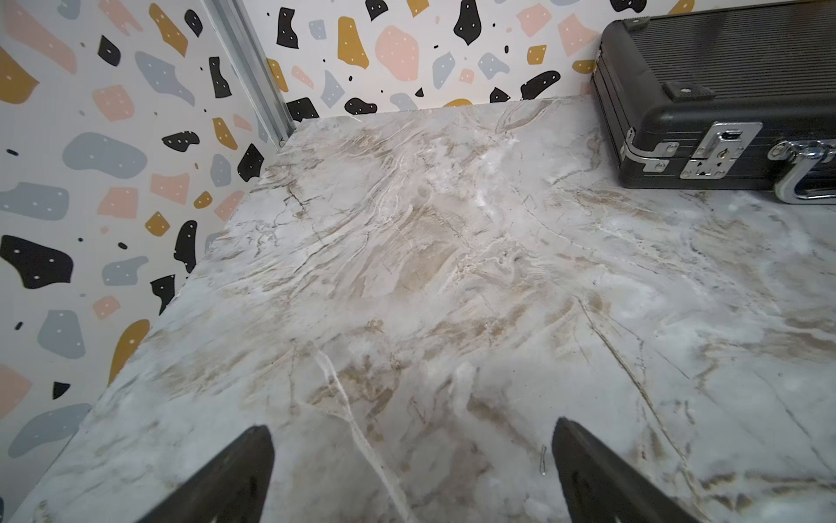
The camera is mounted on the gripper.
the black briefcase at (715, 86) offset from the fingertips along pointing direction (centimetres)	18.2
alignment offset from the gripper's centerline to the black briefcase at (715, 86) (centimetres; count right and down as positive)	+21.8, -10.3
